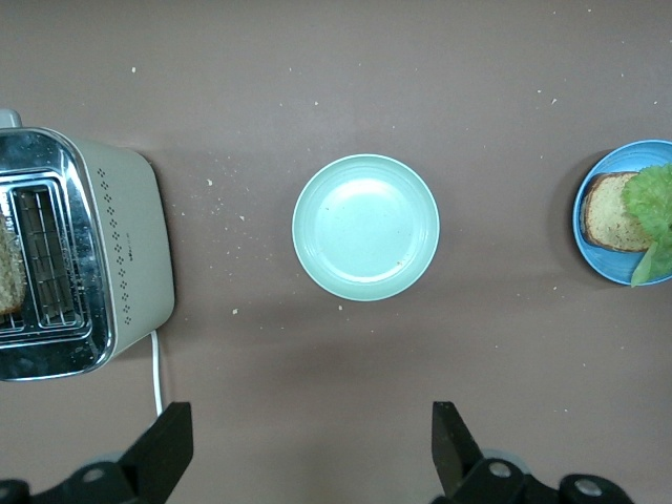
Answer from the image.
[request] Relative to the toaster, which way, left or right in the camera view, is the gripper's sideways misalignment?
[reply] right
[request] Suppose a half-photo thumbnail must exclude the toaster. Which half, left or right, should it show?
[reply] right
